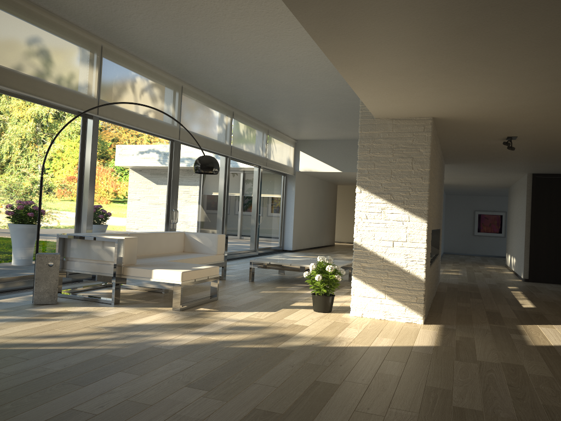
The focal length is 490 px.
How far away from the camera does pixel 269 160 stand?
11.5 metres

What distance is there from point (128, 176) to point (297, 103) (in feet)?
11.8

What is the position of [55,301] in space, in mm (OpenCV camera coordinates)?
(-2129, 923, 4600)

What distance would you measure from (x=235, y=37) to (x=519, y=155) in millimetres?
4178

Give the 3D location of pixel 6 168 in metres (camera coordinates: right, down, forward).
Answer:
(-2.87, -0.38, 5.08)

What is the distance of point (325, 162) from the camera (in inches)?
509

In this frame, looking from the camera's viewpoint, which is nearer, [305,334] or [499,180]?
[305,334]

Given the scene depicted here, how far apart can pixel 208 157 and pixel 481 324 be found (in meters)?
3.22

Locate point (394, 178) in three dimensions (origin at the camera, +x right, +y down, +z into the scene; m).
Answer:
(1.10, -0.25, 4.68)

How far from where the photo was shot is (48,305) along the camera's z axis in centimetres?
457

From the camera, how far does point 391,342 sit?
379cm

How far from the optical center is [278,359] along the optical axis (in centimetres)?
320

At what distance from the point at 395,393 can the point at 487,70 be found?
209cm

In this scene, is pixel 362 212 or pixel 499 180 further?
pixel 499 180

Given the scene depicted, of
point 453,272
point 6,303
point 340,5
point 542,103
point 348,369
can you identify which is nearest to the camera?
point 340,5

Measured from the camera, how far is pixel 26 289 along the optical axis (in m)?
5.26

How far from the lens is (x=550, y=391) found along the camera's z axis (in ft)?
9.33

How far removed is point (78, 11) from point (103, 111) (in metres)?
1.28

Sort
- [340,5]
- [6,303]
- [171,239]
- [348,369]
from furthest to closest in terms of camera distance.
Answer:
[171,239] → [6,303] → [348,369] → [340,5]

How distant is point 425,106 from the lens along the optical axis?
13.7 ft

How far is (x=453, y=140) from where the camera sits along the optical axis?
5.76 metres

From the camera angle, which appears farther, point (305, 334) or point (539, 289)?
point (539, 289)

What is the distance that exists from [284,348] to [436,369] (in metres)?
1.04
